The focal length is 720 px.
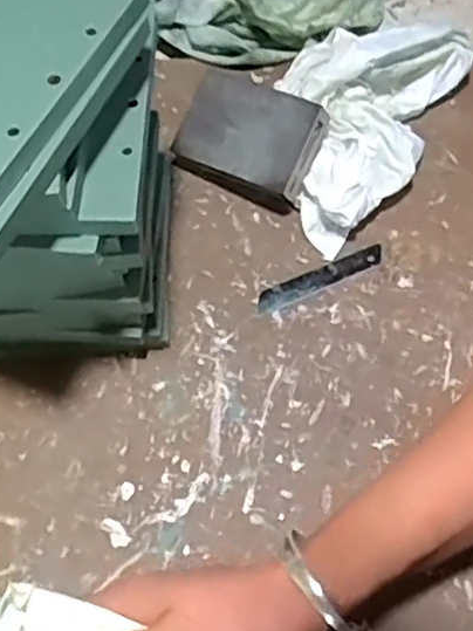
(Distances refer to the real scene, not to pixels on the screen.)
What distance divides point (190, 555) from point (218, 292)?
0.179m

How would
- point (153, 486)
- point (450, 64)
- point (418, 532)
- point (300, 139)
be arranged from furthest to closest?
point (450, 64) > point (300, 139) > point (153, 486) > point (418, 532)

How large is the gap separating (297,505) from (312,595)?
0.123m

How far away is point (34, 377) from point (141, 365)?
6.9cm

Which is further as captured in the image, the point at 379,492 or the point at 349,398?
the point at 349,398

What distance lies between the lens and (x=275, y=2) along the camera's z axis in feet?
1.960

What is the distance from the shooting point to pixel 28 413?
476 millimetres

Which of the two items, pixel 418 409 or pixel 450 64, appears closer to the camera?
pixel 418 409

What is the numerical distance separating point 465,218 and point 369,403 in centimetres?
16.7

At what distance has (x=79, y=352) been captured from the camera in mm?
491

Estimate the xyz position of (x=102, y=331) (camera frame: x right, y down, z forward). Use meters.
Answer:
(-0.083, 0.010, 0.459)

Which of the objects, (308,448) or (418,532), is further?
(308,448)

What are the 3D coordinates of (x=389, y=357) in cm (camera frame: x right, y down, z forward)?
(10.4, 2.9, 48.2)

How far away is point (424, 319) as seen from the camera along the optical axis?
0.494 m

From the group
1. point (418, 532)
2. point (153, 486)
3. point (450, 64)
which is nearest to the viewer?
point (418, 532)

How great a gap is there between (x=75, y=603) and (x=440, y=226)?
1.184ft

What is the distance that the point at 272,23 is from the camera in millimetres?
593

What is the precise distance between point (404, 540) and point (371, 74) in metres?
0.373

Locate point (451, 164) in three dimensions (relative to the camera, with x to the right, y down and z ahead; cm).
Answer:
(16.8, -11.8, 55.1)

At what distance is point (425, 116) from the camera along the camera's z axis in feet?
1.863

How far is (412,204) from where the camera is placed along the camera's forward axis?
0.536m

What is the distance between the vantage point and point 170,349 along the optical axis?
49.2 cm

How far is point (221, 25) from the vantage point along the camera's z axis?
0.614 meters
